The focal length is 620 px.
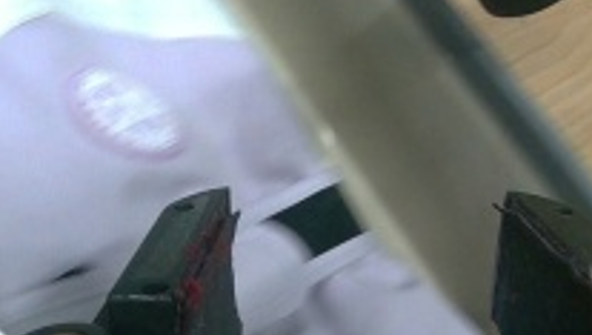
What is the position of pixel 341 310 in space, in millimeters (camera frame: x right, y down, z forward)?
(11, 35, 151)

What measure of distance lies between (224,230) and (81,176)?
0.05m

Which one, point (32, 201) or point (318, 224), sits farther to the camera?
point (318, 224)

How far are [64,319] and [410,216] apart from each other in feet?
0.44

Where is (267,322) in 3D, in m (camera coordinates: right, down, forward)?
(-0.007, 0.036, 0.144)

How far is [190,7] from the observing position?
18.5 centimetres

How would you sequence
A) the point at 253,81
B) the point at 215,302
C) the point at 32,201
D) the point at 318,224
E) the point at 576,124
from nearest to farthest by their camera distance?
the point at 215,302 → the point at 32,201 → the point at 318,224 → the point at 253,81 → the point at 576,124

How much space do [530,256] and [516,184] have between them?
0.266 ft

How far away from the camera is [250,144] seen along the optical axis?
0.17 meters

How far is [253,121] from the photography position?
174 millimetres

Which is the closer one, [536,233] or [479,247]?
[536,233]

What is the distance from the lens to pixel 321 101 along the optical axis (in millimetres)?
256

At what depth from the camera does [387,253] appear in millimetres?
166

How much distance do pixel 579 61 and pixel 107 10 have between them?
0.722ft

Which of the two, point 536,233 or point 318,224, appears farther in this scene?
point 318,224

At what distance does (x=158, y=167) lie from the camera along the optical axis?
148 millimetres

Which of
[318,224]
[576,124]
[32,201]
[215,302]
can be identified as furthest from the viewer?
[576,124]

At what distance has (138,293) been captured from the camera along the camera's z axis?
0.242ft

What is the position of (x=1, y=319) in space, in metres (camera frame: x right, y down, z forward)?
(-0.065, 0.033, 0.135)

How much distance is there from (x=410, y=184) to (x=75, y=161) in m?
0.12

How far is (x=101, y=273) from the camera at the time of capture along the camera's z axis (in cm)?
13.5

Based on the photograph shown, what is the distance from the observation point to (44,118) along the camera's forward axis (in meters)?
0.14
